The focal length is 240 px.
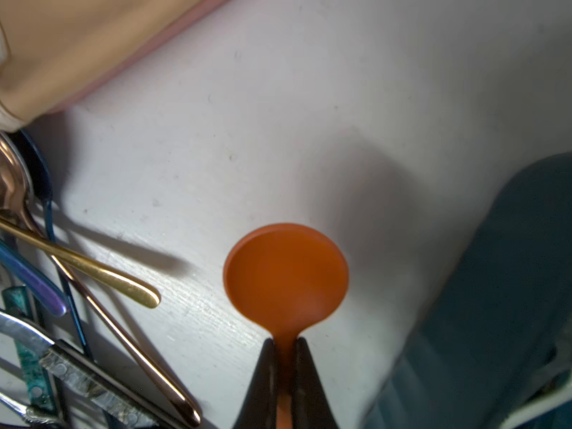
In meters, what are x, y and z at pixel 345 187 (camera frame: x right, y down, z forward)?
(0.032, -0.014, 0.132)

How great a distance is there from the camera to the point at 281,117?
125 mm

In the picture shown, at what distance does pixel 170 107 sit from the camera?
121 mm

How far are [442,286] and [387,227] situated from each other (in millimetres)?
47

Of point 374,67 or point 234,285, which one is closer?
point 234,285

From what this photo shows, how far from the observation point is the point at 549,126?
133 millimetres

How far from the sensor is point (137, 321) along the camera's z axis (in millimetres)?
138

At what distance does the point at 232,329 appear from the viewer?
140mm

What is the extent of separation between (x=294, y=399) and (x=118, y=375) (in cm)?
13.2

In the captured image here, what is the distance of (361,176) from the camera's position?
0.432ft

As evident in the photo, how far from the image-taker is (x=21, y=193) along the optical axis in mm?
118

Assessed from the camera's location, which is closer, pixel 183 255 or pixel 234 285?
pixel 234 285

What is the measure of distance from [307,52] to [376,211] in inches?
3.37

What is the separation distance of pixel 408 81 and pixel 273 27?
74 millimetres

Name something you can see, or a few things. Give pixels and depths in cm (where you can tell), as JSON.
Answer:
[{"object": "orange spoon", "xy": [287, 275], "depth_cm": 8.9}, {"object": "white table", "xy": [272, 129], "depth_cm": 12.6}, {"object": "blue storage box", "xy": [550, 241]}]

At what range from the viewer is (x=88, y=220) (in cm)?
12.9

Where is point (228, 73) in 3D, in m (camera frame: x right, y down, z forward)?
(-0.029, -0.067, 0.120)

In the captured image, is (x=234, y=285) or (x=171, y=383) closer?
(x=234, y=285)
